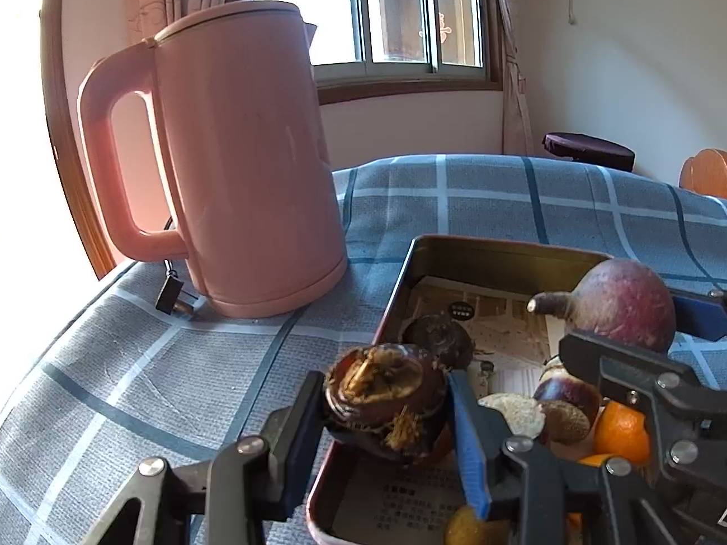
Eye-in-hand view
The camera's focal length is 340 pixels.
Q: Teleop here, how wide is the dark wrinkled fruit near (384, 394) so I can set the jaws (centimetres)?
A: 3.7 cm.
Q: Between the dark wrinkled fruit near (384, 394) and the pink plastic kettle near (226, 84), what's the distance (centimetres)?
A: 20.4 cm.
